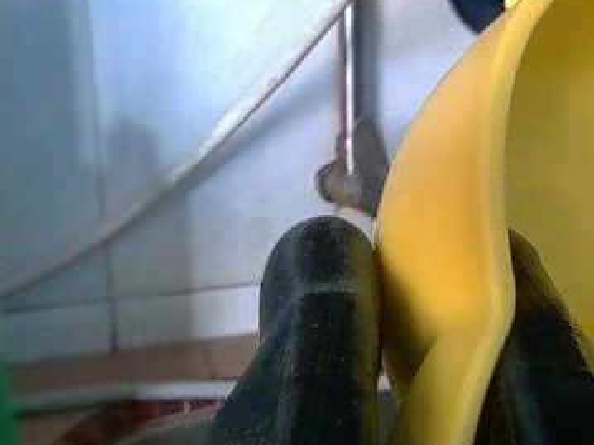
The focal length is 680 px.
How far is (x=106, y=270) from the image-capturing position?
45.0cm

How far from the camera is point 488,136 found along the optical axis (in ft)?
0.234

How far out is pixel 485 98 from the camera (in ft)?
0.241

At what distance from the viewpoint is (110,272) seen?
0.451 metres

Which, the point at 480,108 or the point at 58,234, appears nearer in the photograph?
the point at 480,108

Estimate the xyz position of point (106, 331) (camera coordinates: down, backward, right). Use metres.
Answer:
(0.073, -0.460, -0.125)

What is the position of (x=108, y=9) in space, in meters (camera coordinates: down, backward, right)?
(-0.130, -0.418, -0.114)

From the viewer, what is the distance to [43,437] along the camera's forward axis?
37.2cm

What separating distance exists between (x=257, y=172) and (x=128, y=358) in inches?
5.91

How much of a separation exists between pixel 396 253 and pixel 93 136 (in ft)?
1.221

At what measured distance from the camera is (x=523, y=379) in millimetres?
61

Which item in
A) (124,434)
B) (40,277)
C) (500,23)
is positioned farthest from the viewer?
(40,277)

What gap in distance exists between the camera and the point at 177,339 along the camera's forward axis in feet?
1.561

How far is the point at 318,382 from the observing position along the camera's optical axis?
0.064 metres

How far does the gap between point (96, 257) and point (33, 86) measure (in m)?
0.112

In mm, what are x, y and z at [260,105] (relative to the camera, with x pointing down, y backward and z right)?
(-74, -426, -22)

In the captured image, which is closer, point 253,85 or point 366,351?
point 366,351

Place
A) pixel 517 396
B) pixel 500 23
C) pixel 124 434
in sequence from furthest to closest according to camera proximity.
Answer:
1. pixel 124 434
2. pixel 500 23
3. pixel 517 396

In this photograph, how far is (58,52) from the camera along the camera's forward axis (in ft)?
1.363

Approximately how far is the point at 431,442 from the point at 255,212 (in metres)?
0.412

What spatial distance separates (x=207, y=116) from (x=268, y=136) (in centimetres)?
4.3

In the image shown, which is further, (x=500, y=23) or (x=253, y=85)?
(x=253, y=85)
